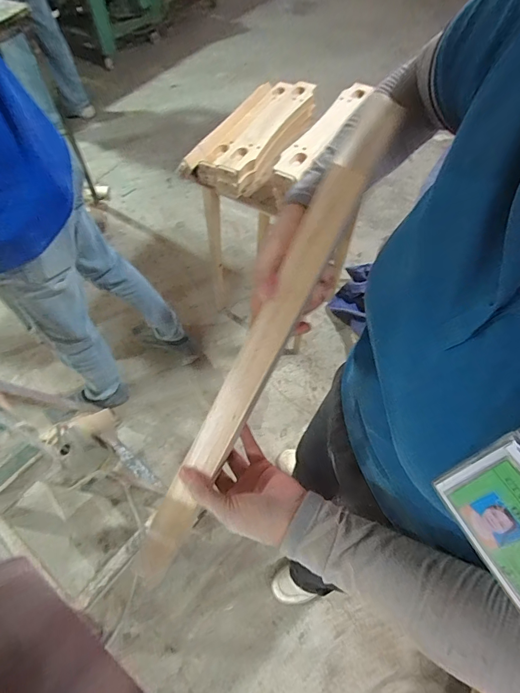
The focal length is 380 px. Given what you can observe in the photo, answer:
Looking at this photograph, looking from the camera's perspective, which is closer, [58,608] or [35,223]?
[58,608]

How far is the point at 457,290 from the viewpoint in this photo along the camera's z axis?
0.229 metres

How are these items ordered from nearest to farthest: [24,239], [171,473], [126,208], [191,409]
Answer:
1. [24,239]
2. [171,473]
3. [191,409]
4. [126,208]

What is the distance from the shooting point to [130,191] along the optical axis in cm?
209.0

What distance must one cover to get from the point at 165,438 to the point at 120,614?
0.502m

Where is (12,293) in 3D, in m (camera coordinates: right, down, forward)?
(-0.495, -0.107, 0.750)

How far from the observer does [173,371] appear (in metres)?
1.470

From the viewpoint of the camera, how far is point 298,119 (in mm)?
1115

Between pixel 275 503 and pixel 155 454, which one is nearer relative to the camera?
pixel 275 503

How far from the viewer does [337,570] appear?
30.1 cm

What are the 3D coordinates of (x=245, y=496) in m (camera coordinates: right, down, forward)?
(-0.013, 0.137, 0.342)

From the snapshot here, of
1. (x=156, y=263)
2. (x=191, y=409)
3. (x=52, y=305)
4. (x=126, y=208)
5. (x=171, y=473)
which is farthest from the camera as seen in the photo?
(x=126, y=208)

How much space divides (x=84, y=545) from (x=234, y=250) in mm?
1417

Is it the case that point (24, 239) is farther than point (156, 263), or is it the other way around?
point (156, 263)

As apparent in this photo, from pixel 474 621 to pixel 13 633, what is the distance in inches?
12.67

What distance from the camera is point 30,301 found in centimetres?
77.9

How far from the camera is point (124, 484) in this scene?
30.16 inches

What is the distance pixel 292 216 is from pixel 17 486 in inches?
21.89

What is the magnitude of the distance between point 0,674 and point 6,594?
4.9cm

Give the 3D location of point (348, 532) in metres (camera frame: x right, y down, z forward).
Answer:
(0.075, 0.157, 0.318)

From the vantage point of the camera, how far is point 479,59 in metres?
0.264

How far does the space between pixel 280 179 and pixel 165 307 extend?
0.608 m

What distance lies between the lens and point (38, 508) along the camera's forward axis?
1.154 m
